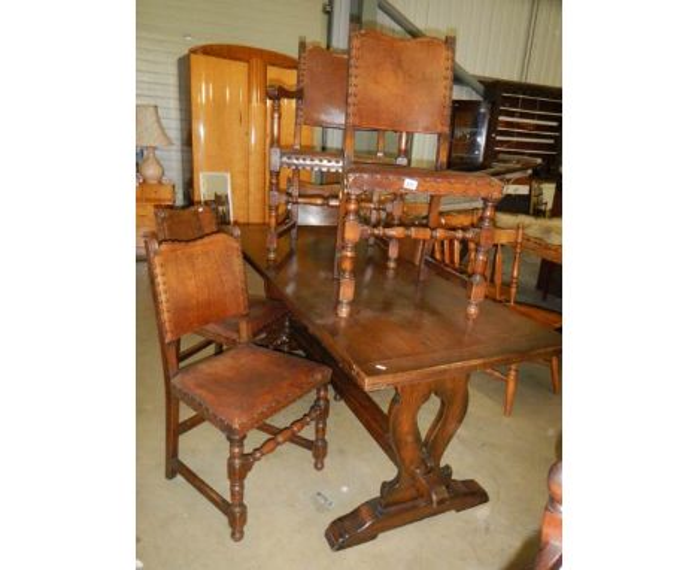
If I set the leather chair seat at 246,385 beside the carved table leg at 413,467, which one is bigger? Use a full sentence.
Comparing the leather chair seat at 246,385 with the carved table leg at 413,467 by longest dimension, the larger is the carved table leg.
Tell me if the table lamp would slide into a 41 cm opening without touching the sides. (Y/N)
Y
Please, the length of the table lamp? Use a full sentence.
At full length, the table lamp measures close to 55 cm.
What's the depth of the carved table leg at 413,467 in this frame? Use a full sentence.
The range from the camera to the carved table leg at 413,467 is 203 cm.
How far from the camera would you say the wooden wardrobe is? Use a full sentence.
The wooden wardrobe has a depth from the camera of 463 cm.
